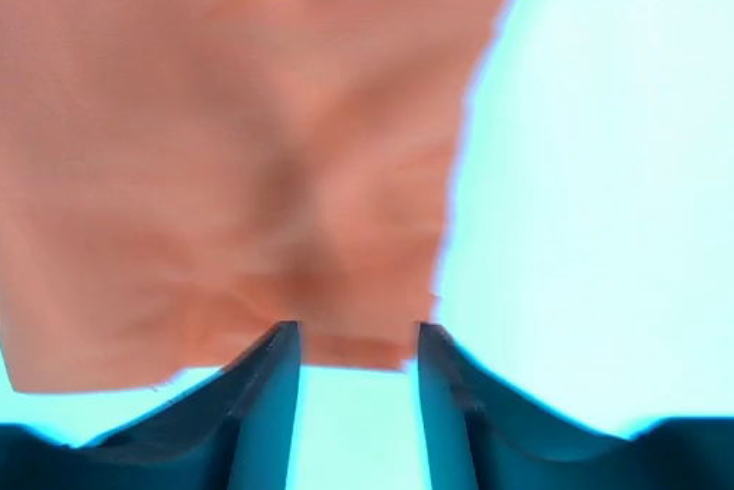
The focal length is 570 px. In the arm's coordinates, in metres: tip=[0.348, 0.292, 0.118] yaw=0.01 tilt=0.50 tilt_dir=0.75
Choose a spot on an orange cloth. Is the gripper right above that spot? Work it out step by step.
Orange cloth: pixel (196, 112)
Going straight down, the gripper lands at: (259, 177)
Gap right in the picture ≈ -0.022 m
Gap up in the picture ≈ 0.030 m
Picture right, in the arm's axes = (cos(yaw), sin(yaw)) = (cos(0.01), sin(0.01)) = (1.000, 0.010)
Picture up, in the arm's axes = (-sin(yaw), cos(yaw)) = (-0.010, 1.000)
Move = gap right * picture right + gap up * picture up = -0.022 * (1.000, 0.010) + 0.030 * (-0.010, 1.000) = (-0.022, 0.030) m
Target = tip + move = (0.348, 0.292) + (-0.022, 0.030) = (0.326, 0.322) m
Length of the move = sqrt((-0.022)^2 + 0.030^2) = 0.037 m
Lined up (within 0.02 m)? 0.037 >= 0.02, so no
